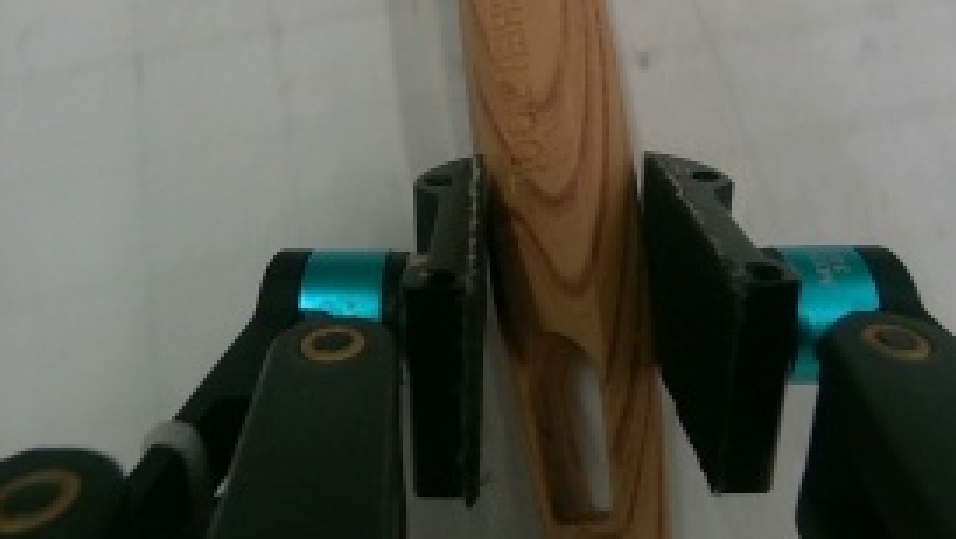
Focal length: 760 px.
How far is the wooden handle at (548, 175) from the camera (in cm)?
9.2
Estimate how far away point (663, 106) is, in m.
0.123
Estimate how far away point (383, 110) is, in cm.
12.3
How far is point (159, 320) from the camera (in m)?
0.111
